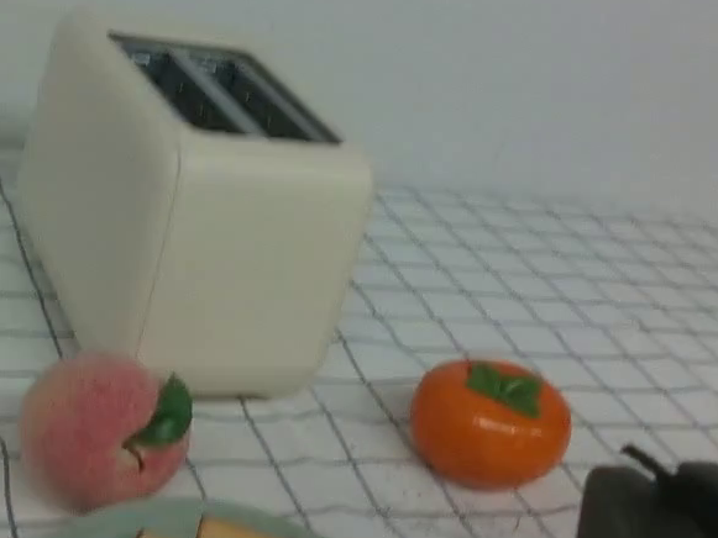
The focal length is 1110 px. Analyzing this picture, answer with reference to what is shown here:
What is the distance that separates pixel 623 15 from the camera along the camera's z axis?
1.008m

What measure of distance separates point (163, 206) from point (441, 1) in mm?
474

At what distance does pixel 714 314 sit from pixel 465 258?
23.5cm

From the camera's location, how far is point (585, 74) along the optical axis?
103.4cm

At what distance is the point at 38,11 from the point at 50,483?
1.389ft

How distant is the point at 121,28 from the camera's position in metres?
0.618

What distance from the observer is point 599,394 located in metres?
0.803

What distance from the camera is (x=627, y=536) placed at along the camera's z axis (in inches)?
4.11

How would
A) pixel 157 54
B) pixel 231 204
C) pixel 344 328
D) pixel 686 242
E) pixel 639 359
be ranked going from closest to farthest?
pixel 231 204 → pixel 157 54 → pixel 344 328 → pixel 639 359 → pixel 686 242

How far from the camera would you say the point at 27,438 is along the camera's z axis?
18.94 inches

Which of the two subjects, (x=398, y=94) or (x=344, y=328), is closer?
(x=344, y=328)

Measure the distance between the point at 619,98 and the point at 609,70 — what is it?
0.122ft

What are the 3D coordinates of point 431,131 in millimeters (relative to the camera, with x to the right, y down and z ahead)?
(64, -122, 1001)

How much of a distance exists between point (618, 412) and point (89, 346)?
38.2 cm

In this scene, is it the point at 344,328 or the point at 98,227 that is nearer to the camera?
the point at 98,227

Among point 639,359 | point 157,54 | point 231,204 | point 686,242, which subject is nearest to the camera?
point 231,204

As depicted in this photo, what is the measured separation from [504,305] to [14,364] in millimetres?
414

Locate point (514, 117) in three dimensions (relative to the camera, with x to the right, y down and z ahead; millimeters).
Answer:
(139, -137, 1033)

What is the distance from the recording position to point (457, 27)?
944mm

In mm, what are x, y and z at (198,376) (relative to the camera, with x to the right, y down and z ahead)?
(-84, 57, 583)

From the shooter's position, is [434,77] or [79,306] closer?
[79,306]

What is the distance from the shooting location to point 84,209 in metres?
0.582

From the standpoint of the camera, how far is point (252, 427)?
62.2cm
